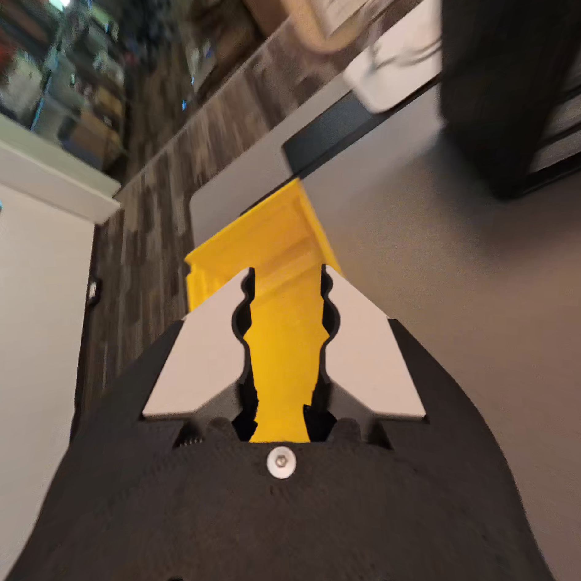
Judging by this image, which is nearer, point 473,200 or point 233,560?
point 233,560

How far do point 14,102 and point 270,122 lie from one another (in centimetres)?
243.3

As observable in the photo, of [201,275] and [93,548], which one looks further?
[201,275]

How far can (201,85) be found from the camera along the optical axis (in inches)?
91.43

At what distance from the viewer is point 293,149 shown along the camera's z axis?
48.8cm

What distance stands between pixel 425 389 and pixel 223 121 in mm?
2577

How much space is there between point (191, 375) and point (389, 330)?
0.221ft

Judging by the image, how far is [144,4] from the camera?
12.330ft

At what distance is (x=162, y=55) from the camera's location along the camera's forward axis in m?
3.471

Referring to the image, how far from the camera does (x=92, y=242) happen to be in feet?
8.973

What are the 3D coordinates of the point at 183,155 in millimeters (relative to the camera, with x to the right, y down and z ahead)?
(-997, -1266, 2311)

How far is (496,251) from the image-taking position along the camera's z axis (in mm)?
274

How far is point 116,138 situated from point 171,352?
3917 mm

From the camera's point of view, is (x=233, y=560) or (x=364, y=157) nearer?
(x=233, y=560)

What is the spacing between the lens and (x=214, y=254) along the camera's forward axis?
393 millimetres

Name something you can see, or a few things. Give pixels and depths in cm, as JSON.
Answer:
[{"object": "grey table", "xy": [441, 283], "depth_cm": 29.3}, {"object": "black drawer cabinet", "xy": [504, 92], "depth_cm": 20.5}, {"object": "yellow bin", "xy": [259, 238], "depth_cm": 38.7}]

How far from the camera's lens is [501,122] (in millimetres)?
225

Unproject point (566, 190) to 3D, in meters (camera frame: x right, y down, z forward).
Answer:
(0.288, -0.104, 0.258)
